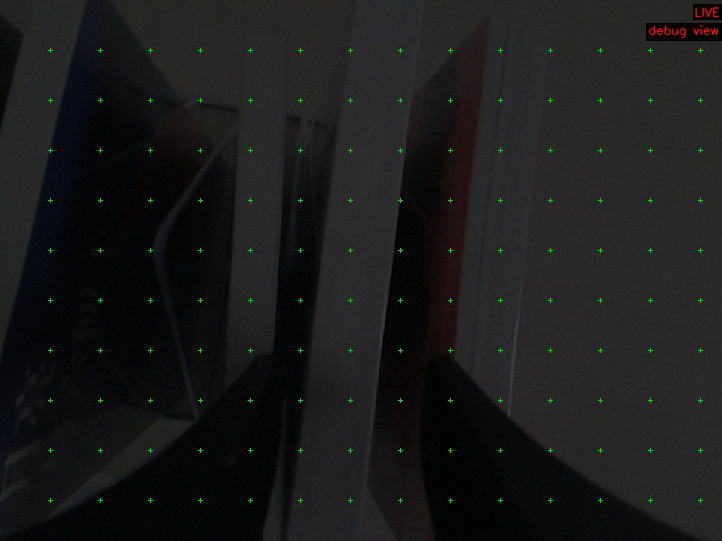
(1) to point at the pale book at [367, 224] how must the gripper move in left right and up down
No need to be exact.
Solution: Move 0 in to the right and 1 in up to align with the pale book at [367, 224].
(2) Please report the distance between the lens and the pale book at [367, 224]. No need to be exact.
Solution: 5 in from the camera.
